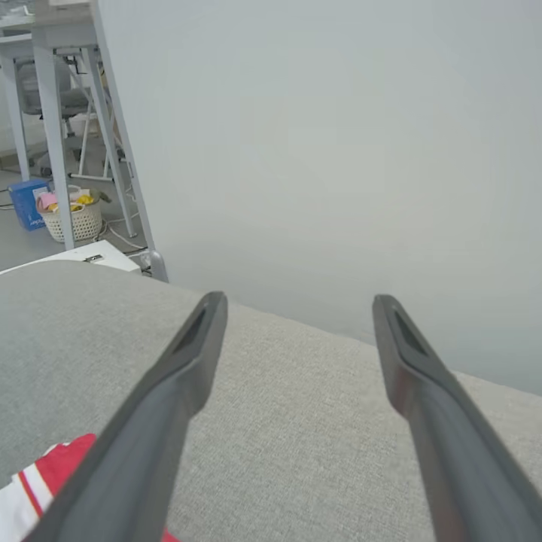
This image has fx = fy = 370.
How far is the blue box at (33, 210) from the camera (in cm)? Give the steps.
Real span ≈ 21.8 cm
Opposite edges: (25, 181), (39, 227)
Span in the image = √((39 − 25)² + (227 − 181)²) = 48 px
Distance = focal length × real span ÷ span in the image = 370 × 21.8 ÷ 48 = 168.0 cm
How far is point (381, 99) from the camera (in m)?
0.473
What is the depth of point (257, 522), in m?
0.251
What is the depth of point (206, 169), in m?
0.691
